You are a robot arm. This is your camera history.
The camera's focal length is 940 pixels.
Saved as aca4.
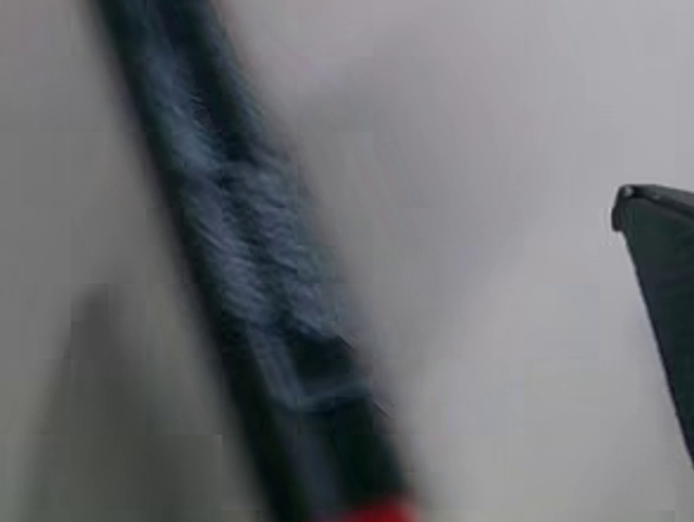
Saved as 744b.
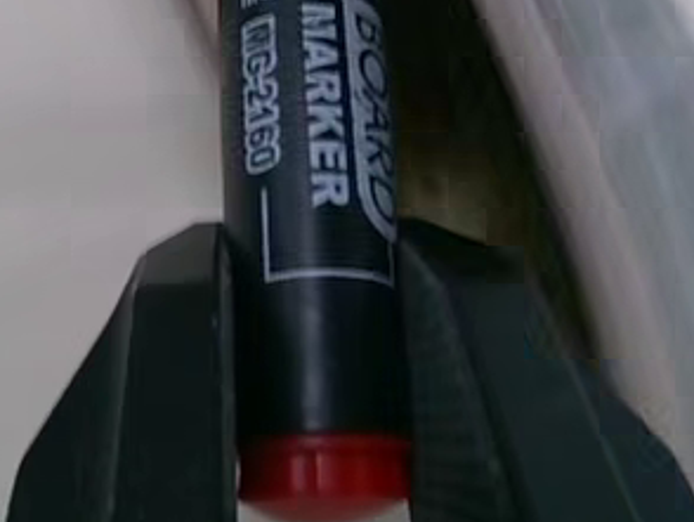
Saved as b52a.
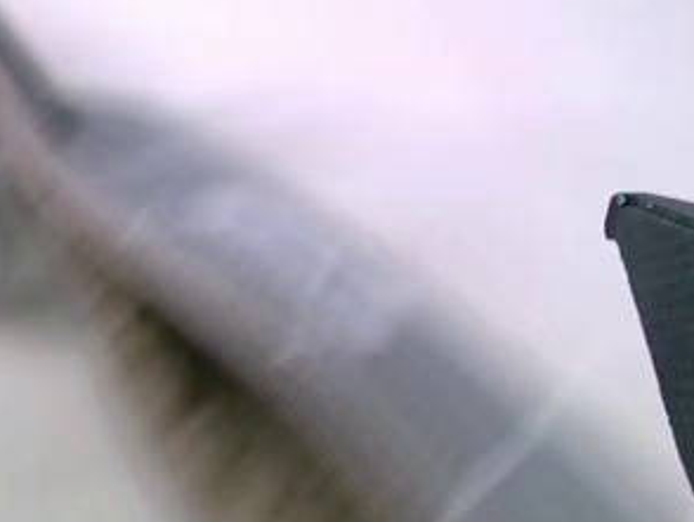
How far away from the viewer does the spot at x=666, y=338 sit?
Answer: Approx. 3.9 in.
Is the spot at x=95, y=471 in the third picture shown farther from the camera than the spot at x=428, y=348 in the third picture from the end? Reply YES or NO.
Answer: YES.
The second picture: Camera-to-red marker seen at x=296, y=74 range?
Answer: Approx. 3.7 in.
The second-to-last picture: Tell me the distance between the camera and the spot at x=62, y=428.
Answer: Approx. 2.6 in.
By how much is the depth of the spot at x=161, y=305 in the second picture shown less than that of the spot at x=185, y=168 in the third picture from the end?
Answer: 1.4 in.
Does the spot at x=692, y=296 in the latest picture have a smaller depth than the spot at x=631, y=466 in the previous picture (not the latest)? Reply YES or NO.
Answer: NO.
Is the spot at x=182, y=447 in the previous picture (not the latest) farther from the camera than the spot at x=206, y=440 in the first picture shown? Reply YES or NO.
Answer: NO.
